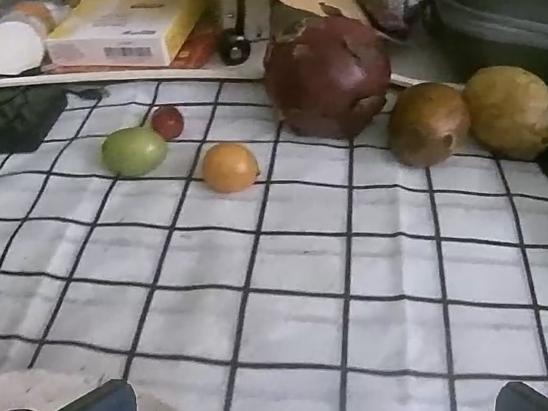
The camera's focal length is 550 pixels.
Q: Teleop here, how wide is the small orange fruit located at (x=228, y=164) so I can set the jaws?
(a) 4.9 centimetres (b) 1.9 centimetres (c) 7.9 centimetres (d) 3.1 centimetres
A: (d)
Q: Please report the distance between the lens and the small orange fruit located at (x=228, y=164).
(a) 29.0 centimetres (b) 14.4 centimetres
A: (a)
